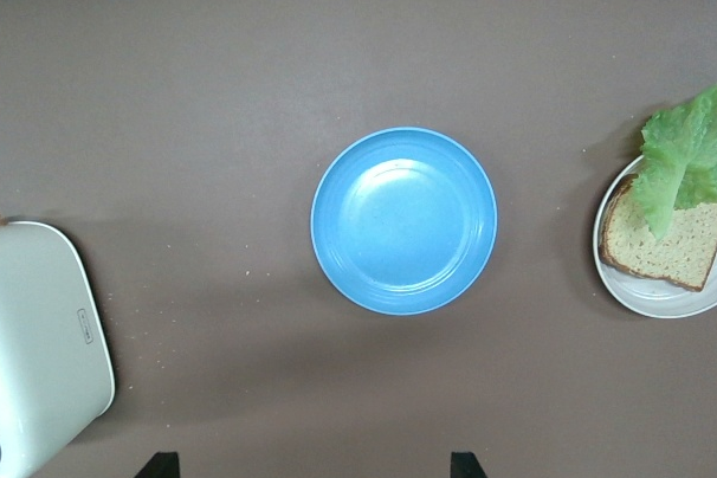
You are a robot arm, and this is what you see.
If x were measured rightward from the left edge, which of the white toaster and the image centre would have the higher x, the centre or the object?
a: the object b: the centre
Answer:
b: the centre
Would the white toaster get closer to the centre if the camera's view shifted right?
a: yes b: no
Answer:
b: no
